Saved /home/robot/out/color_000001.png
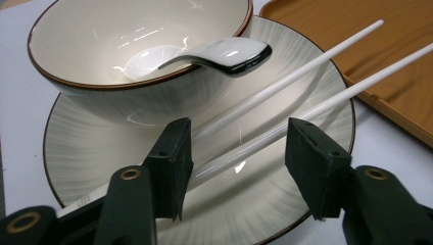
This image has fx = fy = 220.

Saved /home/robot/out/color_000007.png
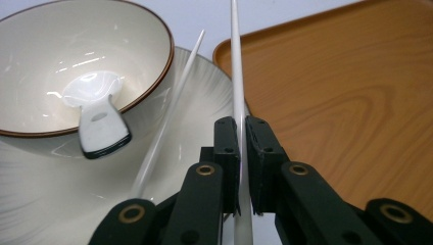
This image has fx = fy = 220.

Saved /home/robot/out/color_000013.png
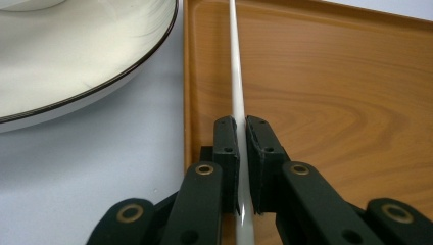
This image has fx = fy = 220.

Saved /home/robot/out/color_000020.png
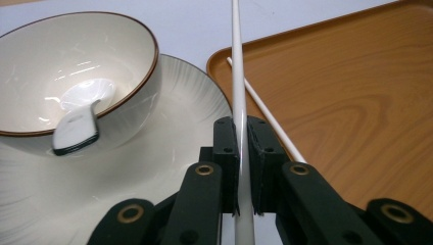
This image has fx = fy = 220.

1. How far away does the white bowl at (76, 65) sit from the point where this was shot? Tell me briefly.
17.7 centimeters, roughly.
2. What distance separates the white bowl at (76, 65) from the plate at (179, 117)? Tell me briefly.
I get 9.1 centimeters.
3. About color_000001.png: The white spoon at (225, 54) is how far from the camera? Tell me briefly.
Maybe 6.7 centimeters.
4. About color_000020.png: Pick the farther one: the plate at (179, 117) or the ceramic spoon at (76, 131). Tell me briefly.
The plate is more distant.
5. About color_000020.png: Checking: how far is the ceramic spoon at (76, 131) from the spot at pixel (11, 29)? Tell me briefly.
Approximately 29.7 centimeters.
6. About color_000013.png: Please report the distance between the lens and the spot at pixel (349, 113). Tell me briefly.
I'd estimate 14.7 centimeters.
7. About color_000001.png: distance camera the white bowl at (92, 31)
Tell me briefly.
Close to 13.7 centimeters.
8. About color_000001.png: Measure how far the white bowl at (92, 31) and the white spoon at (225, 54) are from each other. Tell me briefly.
~11.2 centimeters
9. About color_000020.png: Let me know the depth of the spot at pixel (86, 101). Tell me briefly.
Around 17.5 centimeters.
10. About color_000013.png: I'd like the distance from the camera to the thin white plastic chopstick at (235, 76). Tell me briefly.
I'd say 13.4 centimeters.
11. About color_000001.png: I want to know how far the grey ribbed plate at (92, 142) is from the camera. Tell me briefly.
It's 14.4 centimeters away.
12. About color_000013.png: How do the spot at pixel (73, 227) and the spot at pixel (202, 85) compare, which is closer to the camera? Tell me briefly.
The spot at pixel (73, 227), it seems.
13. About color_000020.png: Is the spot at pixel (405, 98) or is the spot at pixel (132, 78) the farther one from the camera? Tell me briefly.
The farther one is the spot at pixel (405, 98).
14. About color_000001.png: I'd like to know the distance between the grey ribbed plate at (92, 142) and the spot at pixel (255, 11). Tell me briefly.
It's about 19.9 centimeters.
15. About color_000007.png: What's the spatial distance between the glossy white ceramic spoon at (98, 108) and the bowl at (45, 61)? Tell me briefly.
Approximately 9.2 centimeters.
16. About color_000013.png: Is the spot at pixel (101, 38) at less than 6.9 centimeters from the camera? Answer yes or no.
No.
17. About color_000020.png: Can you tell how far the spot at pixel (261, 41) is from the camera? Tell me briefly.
The depth is 25.7 centimeters.
